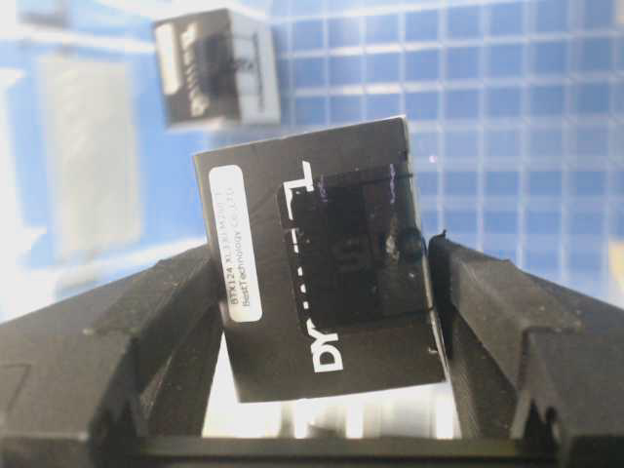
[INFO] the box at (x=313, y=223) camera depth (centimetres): 12.9
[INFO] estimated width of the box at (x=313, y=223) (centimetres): 4.2
